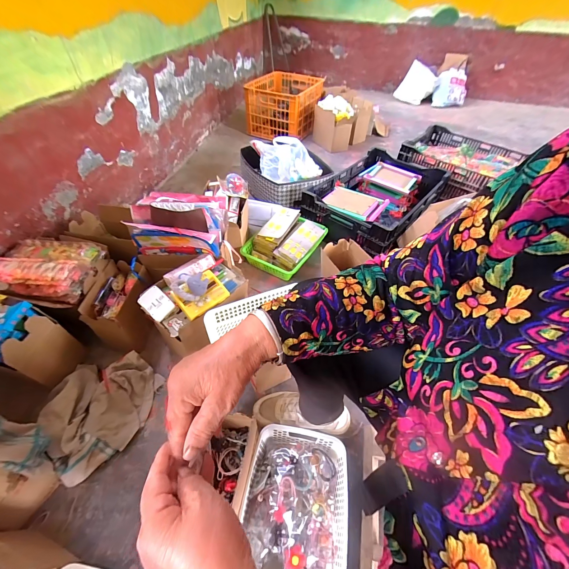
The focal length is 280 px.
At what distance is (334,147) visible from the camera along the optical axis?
2.000m

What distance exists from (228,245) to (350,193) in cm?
59.6

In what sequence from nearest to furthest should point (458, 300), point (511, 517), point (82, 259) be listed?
point (511, 517), point (458, 300), point (82, 259)

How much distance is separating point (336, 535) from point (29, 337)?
798mm

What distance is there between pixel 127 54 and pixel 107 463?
62.13 inches

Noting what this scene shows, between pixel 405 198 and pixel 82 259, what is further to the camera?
pixel 405 198

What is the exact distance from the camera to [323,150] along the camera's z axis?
201.6 cm

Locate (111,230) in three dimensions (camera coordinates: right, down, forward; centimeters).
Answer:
(-63.9, -19.9, 101.7)

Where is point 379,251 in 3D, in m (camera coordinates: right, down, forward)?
(0.364, -0.127, 1.054)

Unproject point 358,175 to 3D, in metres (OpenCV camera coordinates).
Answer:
(0.375, -0.554, 1.399)

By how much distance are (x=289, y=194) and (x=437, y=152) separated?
33.52 inches

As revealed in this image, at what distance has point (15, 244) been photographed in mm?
825

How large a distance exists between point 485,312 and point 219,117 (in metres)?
2.620

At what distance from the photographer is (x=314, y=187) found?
48.19 inches

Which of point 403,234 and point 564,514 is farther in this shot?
point 403,234

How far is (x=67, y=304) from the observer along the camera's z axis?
727 millimetres

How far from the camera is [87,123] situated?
1018mm

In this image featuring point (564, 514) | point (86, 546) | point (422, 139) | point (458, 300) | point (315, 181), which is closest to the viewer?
point (564, 514)

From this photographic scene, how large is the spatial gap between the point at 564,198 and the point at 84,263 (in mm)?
927

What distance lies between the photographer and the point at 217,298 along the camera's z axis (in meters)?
0.679

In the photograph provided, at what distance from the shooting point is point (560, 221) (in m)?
0.171

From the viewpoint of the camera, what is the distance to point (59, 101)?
899 millimetres

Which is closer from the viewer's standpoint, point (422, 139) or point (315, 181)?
point (315, 181)
